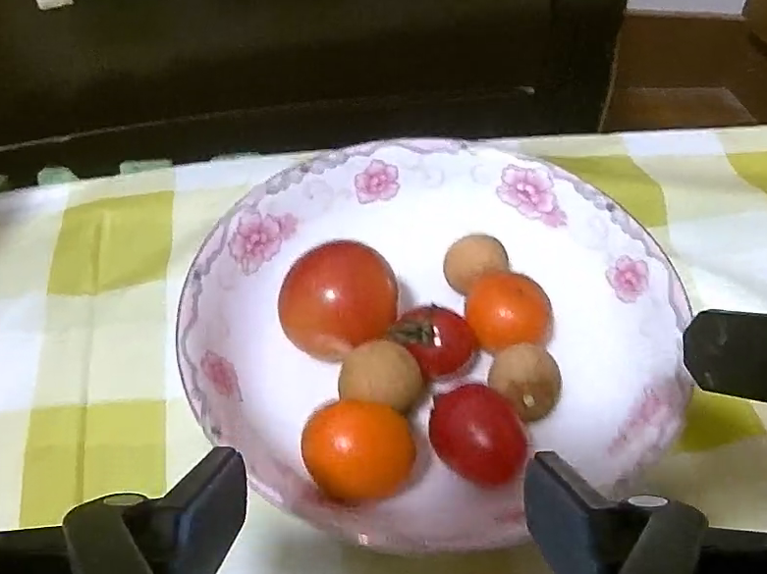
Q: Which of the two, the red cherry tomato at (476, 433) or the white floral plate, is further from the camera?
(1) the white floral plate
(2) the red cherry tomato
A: 1
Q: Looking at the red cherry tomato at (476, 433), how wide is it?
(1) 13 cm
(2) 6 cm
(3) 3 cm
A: 3
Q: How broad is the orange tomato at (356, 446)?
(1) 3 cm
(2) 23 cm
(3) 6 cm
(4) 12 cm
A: 1
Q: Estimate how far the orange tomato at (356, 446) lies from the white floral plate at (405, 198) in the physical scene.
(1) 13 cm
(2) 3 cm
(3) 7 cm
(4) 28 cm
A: 1
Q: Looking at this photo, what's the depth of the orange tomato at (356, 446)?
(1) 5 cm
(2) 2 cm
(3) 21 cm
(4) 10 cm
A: 3
